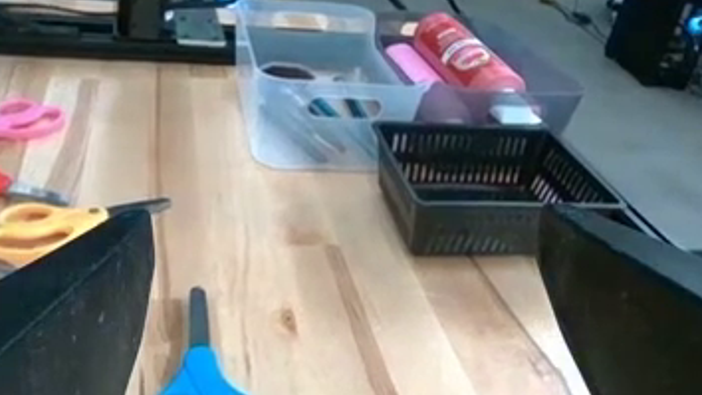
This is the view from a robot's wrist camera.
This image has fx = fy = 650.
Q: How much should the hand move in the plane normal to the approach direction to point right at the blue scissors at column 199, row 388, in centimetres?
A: The sideways and vertical offset from the gripper's axis to the blue scissors at column 199, row 388 is 6.1 cm left and 17.3 cm down.
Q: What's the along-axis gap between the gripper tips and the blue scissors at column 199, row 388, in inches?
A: Along where the gripper points, the separation between its tips and the blue scissors at column 199, row 388 is 6.1 in.
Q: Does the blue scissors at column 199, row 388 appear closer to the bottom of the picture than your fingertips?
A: Yes.
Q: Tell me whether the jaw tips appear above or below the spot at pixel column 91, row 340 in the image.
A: In the image, the jaw tips are above the spot at pixel column 91, row 340.
